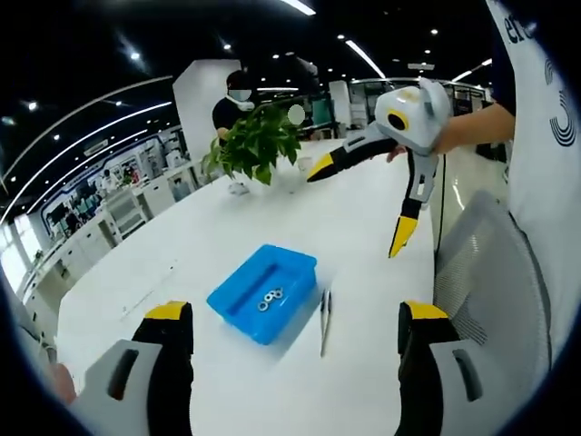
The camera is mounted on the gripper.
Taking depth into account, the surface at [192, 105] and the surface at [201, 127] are 52cm apart.
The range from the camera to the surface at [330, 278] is 34cm.
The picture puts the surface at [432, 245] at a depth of 34cm.
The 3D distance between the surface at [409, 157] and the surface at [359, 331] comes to 25cm.
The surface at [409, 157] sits 19cm from the camera.
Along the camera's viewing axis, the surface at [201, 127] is 305cm out.
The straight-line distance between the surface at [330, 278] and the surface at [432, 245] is 24cm.
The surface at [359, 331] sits 24cm from the camera.
